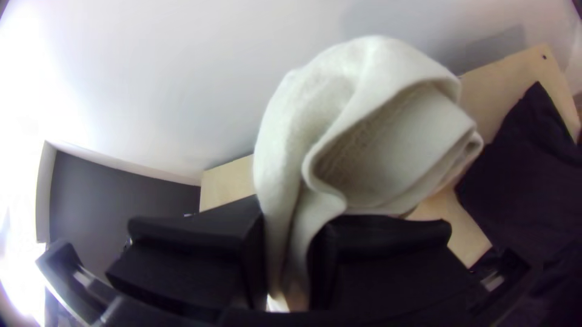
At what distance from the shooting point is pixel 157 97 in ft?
1.242

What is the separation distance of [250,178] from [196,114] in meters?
0.230

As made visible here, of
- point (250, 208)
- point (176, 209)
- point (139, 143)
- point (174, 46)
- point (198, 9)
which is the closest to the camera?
point (250, 208)

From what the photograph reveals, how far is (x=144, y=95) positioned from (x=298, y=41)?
0.349m

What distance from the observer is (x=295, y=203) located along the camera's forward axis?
7.2 cm

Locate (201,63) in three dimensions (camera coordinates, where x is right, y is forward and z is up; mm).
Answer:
(-145, 299, 122)

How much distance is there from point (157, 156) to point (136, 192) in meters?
0.983

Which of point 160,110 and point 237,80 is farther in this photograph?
point 160,110

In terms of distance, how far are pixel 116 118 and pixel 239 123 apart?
40.1 cm

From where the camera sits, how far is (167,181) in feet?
5.278

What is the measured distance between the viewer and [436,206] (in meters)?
0.201

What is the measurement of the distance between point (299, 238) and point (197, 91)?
377mm

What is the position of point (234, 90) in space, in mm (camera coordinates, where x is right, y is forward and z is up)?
(-106, 374, 91)

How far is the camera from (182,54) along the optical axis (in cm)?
27.7

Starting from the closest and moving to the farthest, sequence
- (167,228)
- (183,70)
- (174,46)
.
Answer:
(167,228) → (174,46) → (183,70)

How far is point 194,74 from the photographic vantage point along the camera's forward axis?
32.3cm

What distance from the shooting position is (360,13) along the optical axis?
21.5 cm

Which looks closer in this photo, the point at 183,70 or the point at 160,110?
the point at 183,70

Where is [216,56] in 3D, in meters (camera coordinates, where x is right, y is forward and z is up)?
(-0.115, 0.288, 0.127)

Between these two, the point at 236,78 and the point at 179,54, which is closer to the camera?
the point at 179,54

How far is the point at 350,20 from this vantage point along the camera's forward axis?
227mm

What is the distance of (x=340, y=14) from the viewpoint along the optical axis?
21.9cm

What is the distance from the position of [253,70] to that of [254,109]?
0.413ft
